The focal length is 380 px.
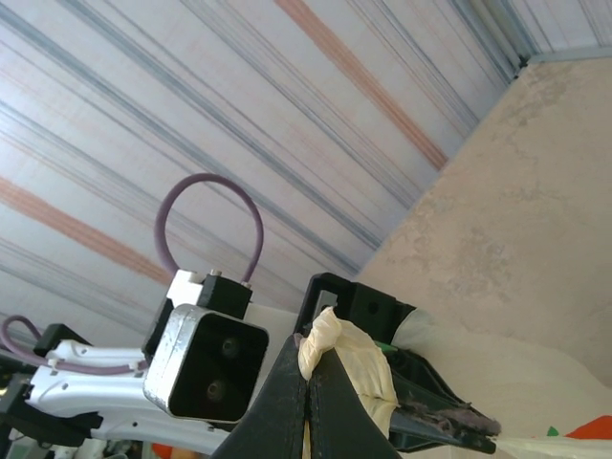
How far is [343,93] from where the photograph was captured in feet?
2.309

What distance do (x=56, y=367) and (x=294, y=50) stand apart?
57.5 cm

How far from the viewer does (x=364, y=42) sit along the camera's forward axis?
683 mm

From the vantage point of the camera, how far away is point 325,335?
8.3 centimetres

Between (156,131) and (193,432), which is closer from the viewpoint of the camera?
(193,432)

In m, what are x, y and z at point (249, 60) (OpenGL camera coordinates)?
(-0.093, 0.282, -0.637)

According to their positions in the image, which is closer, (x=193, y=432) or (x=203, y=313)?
(x=203, y=313)

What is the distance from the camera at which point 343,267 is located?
828 mm

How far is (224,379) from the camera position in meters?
0.157

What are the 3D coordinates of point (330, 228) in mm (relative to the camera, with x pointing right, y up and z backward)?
(55, -2, -786)

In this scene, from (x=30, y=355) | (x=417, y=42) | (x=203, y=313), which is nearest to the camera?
(x=203, y=313)

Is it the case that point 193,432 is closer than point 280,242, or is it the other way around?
point 193,432

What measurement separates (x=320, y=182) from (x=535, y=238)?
0.384 meters

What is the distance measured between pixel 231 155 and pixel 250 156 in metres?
0.033

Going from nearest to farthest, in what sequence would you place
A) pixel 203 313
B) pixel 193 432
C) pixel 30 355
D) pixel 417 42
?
pixel 203 313, pixel 30 355, pixel 193 432, pixel 417 42

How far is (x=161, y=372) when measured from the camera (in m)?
0.151

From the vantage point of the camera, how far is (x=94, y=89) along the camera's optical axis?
583 mm

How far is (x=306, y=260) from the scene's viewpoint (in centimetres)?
79.5

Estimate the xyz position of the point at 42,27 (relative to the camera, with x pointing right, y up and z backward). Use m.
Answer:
(-0.378, 0.289, -0.540)

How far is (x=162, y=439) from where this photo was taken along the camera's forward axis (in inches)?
16.94

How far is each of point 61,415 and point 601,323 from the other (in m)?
0.564

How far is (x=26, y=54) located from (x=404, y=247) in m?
0.675

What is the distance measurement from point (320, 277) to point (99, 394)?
0.871 feet
